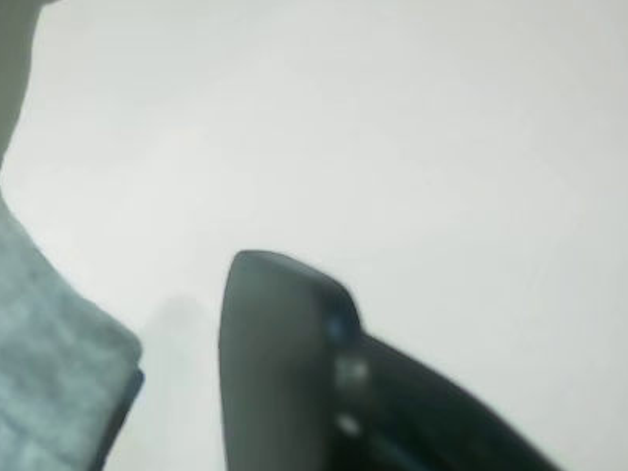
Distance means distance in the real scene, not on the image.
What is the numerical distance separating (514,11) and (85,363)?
0.277ft

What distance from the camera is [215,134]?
0.128 m

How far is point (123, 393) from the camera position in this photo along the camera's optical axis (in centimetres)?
11.2

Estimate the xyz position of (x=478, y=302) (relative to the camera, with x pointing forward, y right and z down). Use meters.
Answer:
(0.131, 0.022, 0.010)

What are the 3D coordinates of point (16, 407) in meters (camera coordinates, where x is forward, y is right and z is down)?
(0.096, -0.035, 0.020)

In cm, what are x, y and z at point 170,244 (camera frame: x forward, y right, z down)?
(12.2, -2.1, 0.1)

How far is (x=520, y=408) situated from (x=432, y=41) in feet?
0.181

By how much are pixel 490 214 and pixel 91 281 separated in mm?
58

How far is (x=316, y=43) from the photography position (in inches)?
5.36

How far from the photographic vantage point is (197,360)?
119mm

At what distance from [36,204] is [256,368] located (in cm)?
4.3

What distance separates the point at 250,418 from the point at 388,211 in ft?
0.142

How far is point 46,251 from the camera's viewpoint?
117 mm

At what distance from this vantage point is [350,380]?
3.18 inches

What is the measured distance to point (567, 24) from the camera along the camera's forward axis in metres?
0.146

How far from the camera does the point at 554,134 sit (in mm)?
141

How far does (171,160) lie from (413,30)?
4.1 centimetres

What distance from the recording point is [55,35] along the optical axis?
0.414 ft
